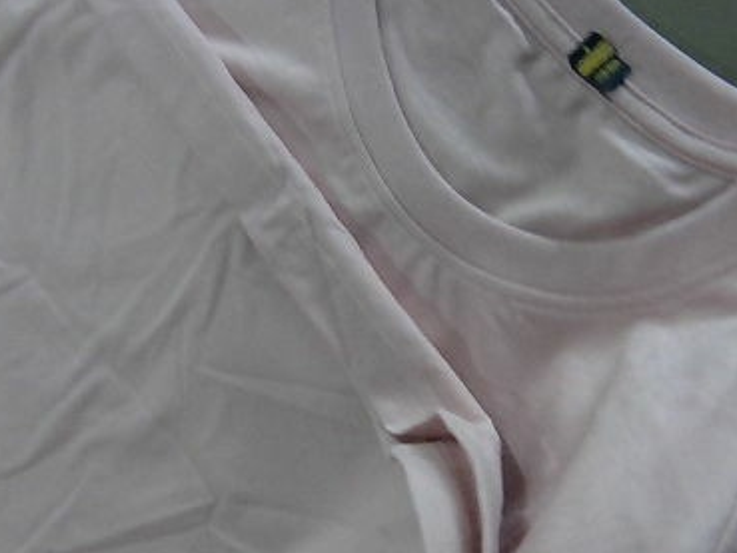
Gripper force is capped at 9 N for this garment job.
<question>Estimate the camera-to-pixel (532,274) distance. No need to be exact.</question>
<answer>277 mm.</answer>
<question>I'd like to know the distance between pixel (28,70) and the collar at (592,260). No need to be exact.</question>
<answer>223 mm.</answer>
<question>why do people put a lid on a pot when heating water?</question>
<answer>The lid traps heat and steam, so the water boils faster and uses less energy.</answer>
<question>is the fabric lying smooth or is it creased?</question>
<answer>It's creased, with several wrinkles and folds across it.</answer>
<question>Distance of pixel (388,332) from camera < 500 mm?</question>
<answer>Yes.</answer>
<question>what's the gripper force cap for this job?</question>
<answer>The gripper force is capped at 9 N.</answer>
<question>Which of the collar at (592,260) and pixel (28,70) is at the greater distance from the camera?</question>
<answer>Pixel (28,70).</answer>
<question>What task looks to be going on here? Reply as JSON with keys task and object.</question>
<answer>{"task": "handling or folding laundry", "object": "shirt"}</answer>
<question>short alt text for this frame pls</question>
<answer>Close-up of a pale pink crew-neck shirt</answer>
